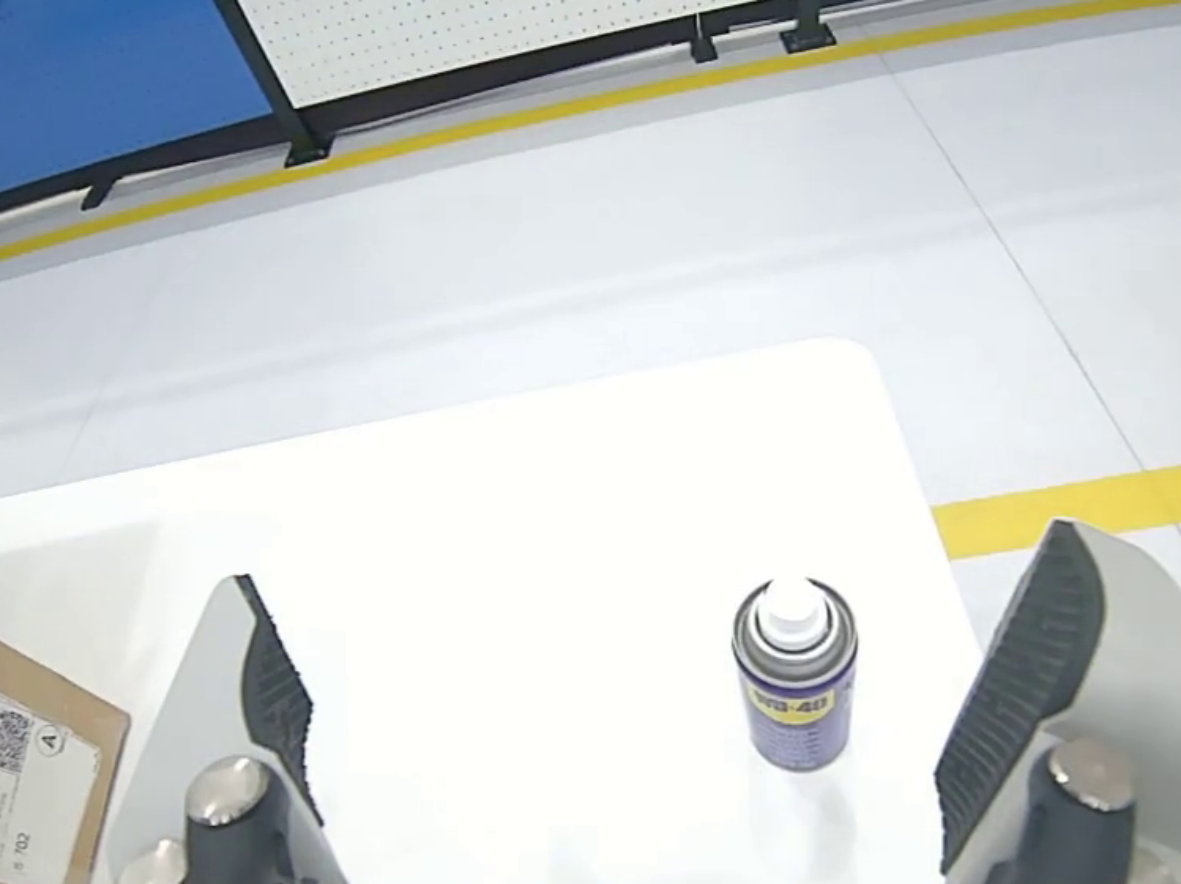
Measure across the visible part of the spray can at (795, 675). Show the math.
True span ~ 4.1 cm
Opposite edges: (738, 675), (855, 675)
Span in pixels = 855 - 738 = 117 px
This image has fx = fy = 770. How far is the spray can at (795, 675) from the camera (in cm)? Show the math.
Distance from the camera = focal length * true span / span in pixels = 770 * 4.1 / 117 = 27.0 cm
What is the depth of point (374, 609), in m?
0.412
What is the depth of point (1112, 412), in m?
1.194
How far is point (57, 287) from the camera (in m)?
1.999
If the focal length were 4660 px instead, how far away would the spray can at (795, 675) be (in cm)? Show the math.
Distance from the camera = focal length * true span / span in pixels = 4660 * 4.1 / 117 = 163.3 cm
